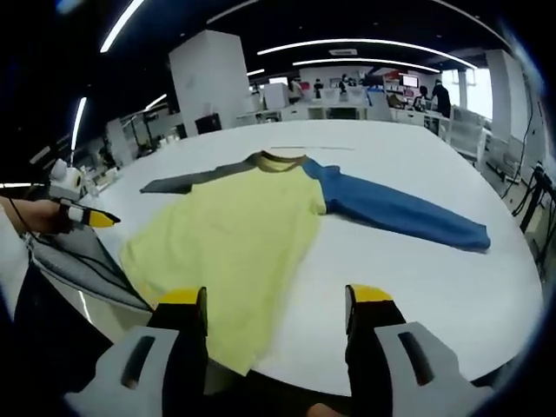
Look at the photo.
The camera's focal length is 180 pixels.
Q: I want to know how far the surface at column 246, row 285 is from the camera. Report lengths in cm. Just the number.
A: 18.3
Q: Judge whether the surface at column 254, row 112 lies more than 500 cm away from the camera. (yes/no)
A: No
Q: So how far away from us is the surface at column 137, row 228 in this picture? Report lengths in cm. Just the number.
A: 33.4
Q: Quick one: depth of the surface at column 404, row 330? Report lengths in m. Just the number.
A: 0.050
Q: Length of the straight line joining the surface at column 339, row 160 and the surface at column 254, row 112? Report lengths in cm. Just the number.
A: 244.0
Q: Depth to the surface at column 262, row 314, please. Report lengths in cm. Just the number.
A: 14.8
